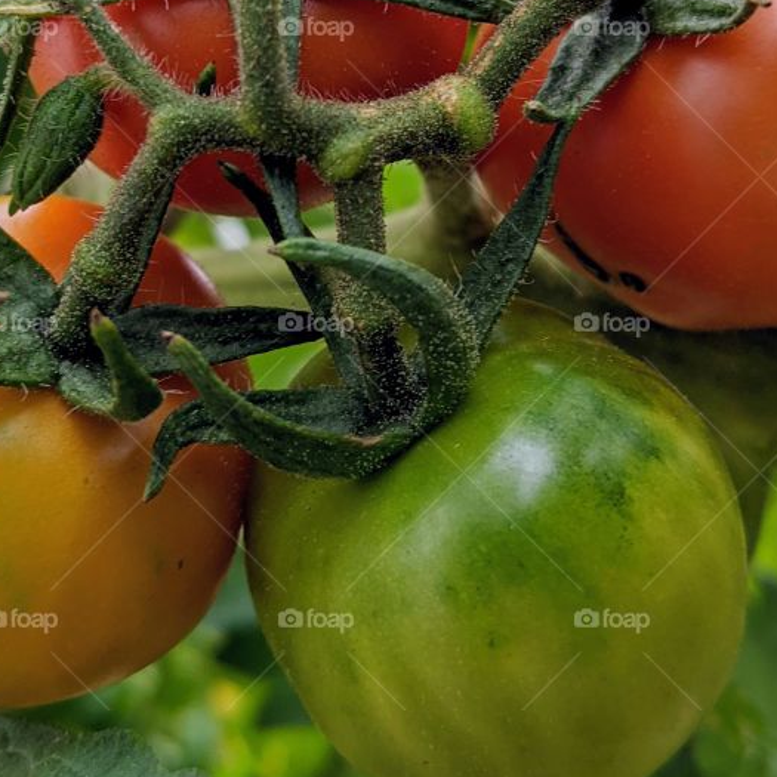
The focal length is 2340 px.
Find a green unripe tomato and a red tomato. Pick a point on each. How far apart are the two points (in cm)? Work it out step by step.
Green unripe tomato: pixel (511, 586), depth ≈ 19.9 cm
Red tomato: pixel (765, 123), depth ≈ 21.7 cm
Difference across the image ≈ 4.7 cm
Depth difference = 21.7 - 19.9 = 1.8 cm
Total distance = √(difference across the image² + depth difference²) = √(4.7² + 1.8²) = 5.0 cm
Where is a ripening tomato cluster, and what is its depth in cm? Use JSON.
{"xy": [557, 428], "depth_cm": 20.5}
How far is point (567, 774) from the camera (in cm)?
20.4
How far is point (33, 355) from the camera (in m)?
0.208
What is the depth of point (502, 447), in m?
0.204
